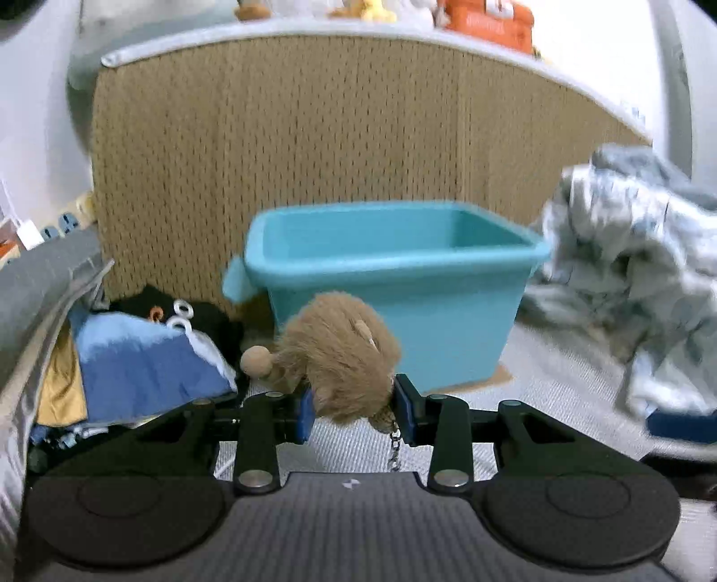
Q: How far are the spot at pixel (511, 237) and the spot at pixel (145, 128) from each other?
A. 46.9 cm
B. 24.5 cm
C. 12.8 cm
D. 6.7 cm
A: A. 46.9 cm
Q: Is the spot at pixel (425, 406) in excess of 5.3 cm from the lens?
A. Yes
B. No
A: A. Yes
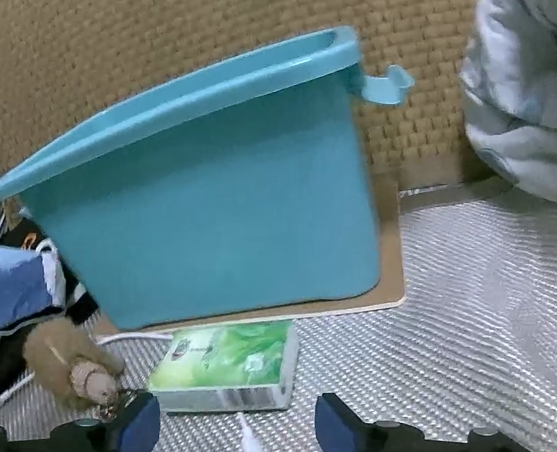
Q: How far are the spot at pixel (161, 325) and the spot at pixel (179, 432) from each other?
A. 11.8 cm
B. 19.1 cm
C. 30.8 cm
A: A. 11.8 cm
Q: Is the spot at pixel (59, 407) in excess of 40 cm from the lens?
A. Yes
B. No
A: B. No
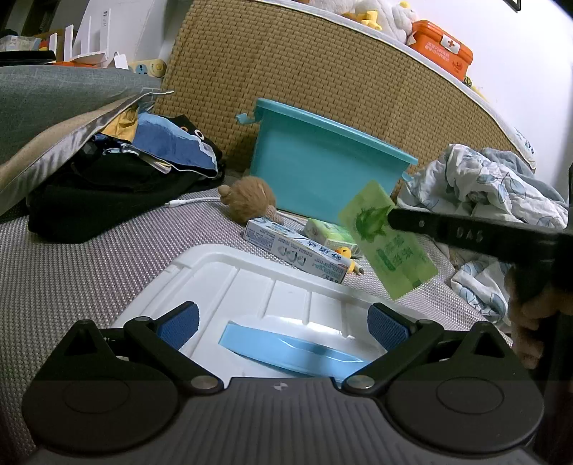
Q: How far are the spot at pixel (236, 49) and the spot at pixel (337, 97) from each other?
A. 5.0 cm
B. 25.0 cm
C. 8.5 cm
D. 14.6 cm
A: B. 25.0 cm
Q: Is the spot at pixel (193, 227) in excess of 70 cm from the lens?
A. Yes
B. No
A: B. No
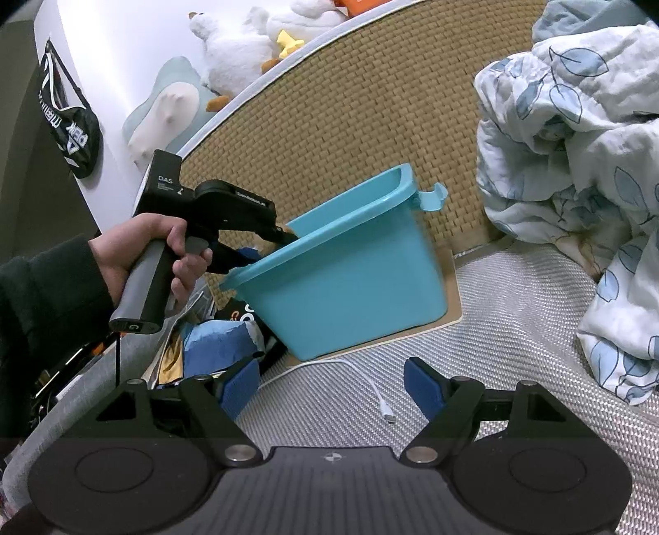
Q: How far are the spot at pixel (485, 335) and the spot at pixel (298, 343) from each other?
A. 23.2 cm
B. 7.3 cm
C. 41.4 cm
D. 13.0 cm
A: A. 23.2 cm
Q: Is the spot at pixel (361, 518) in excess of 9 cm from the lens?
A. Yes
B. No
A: B. No
